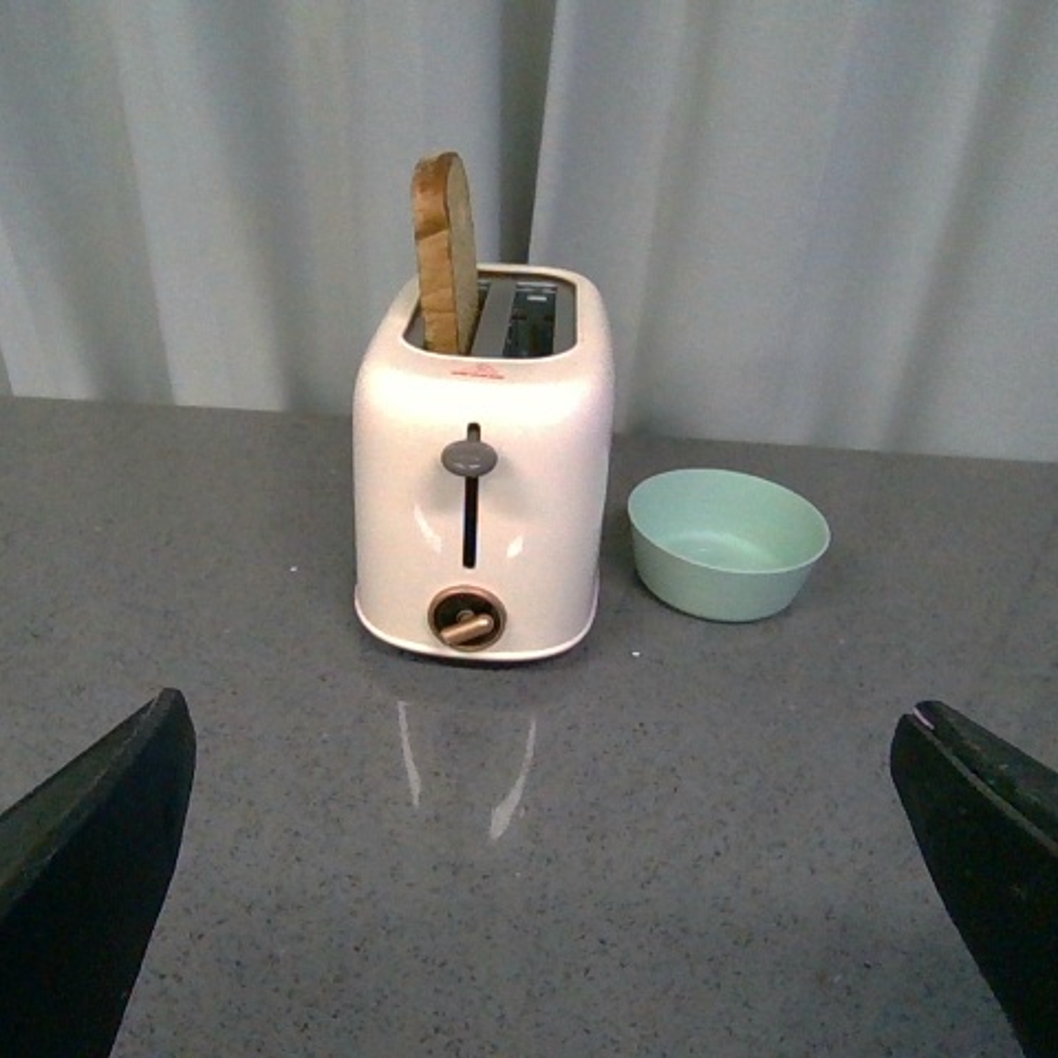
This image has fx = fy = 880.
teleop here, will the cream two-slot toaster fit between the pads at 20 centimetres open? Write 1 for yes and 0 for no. 1
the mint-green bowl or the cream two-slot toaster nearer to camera The cream two-slot toaster is closer to the camera.
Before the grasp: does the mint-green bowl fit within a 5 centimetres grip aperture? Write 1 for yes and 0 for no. 0
